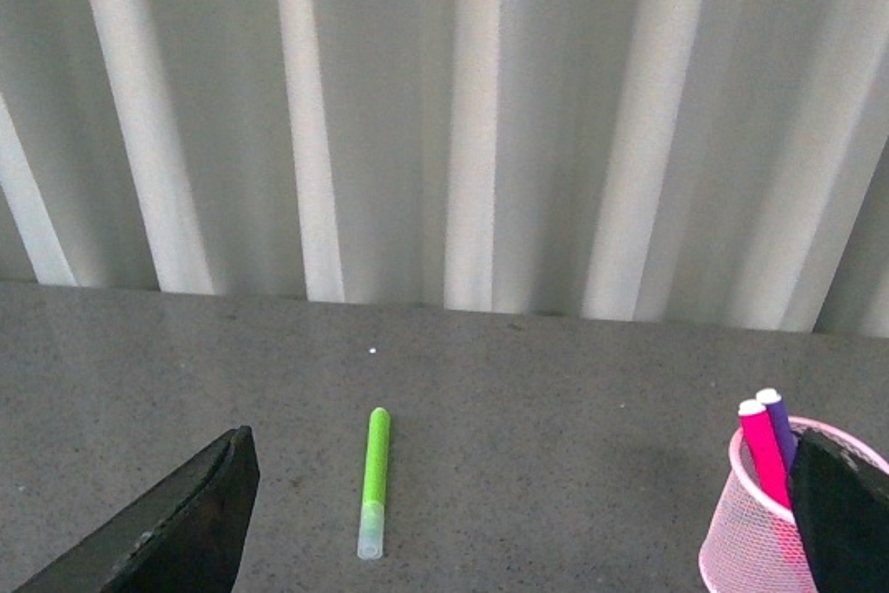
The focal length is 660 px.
Measure how far the purple pen is from the gripper's fingertips. Use centimeters. Tell me briefly. Answer: Close to 32 centimeters.
